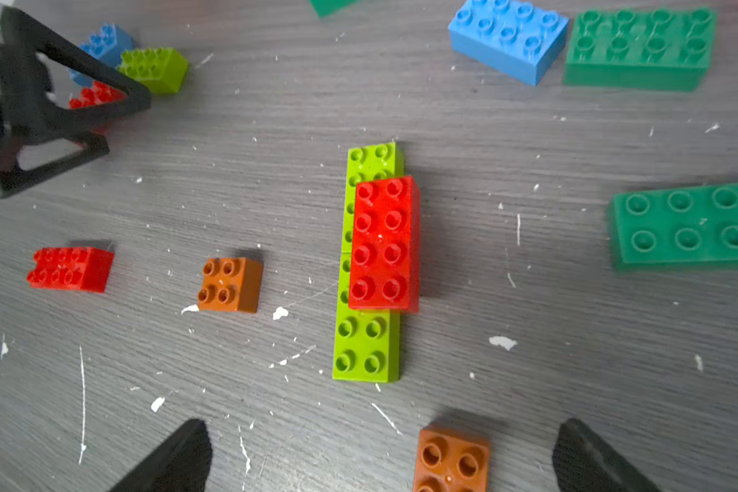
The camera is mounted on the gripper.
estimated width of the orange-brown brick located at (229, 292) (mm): 37
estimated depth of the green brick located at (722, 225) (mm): 155
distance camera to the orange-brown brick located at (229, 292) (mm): 237
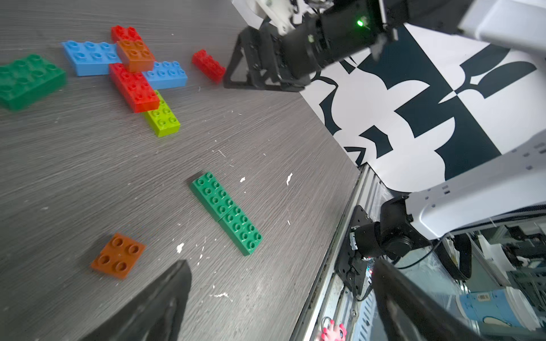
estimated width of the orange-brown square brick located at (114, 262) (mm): 32
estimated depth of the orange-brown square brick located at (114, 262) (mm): 187
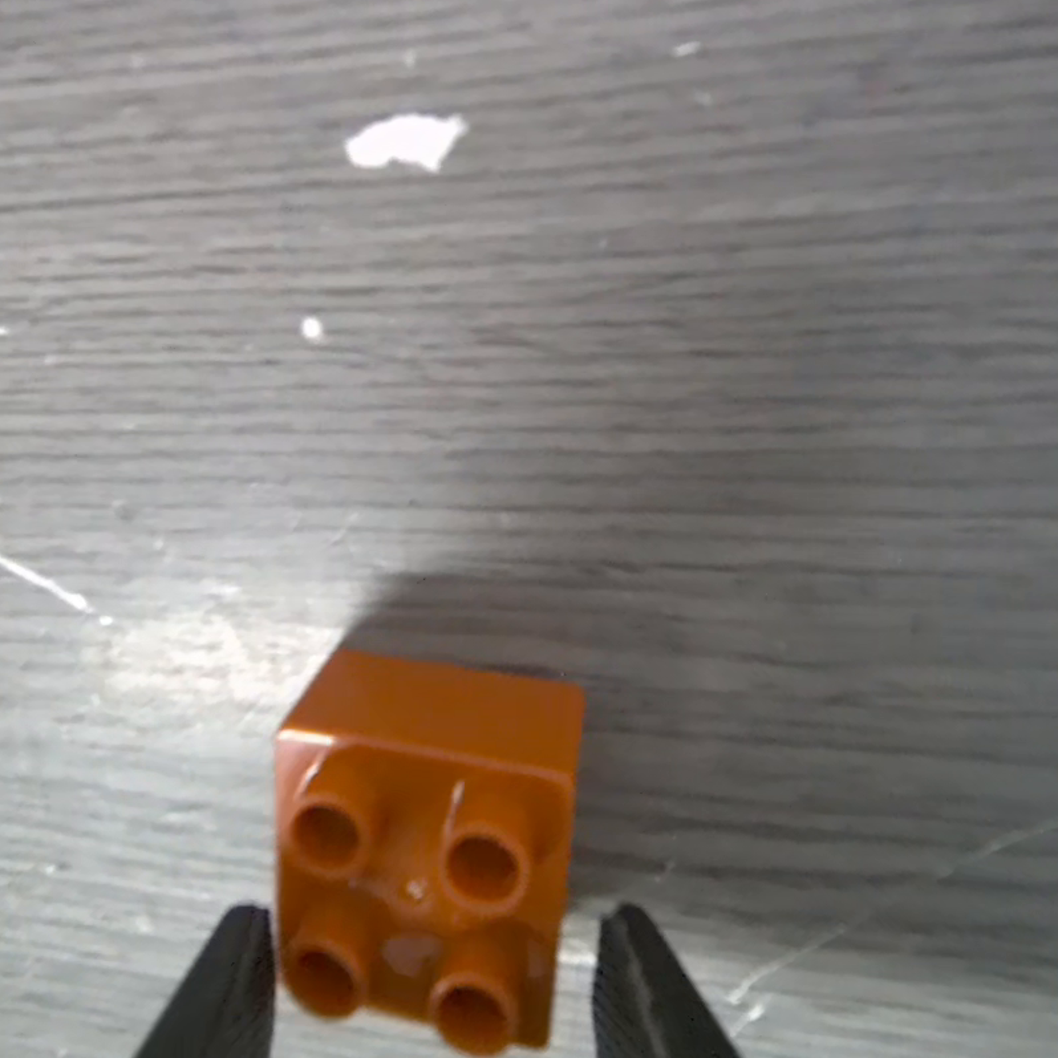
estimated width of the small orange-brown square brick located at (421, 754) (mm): 29
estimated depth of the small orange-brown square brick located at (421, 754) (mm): 90
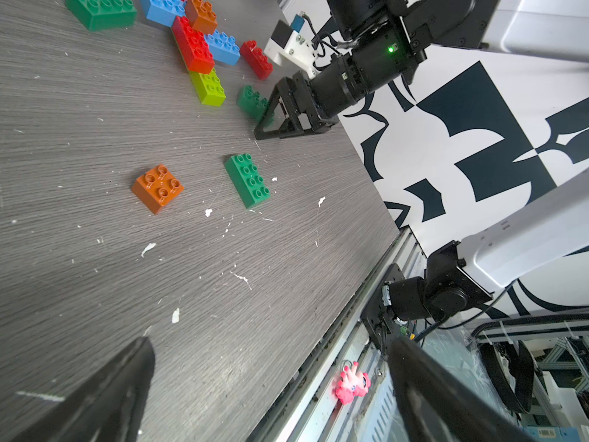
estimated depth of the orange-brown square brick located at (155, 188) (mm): 228
